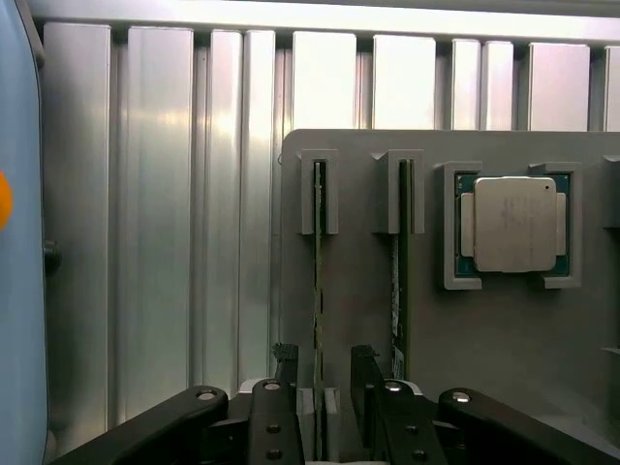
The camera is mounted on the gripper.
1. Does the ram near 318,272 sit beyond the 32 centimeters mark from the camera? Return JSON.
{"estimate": false}
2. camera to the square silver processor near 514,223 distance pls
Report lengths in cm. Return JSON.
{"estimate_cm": 17.0}
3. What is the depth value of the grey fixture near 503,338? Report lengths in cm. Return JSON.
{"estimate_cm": 18.5}
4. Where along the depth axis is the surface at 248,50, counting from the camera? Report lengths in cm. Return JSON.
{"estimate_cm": 18.6}
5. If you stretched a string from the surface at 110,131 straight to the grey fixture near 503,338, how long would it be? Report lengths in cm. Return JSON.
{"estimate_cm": 21.6}
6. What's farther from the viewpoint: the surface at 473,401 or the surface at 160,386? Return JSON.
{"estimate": "surface at 160,386"}
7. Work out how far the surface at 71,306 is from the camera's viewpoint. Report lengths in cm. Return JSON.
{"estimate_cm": 18.4}
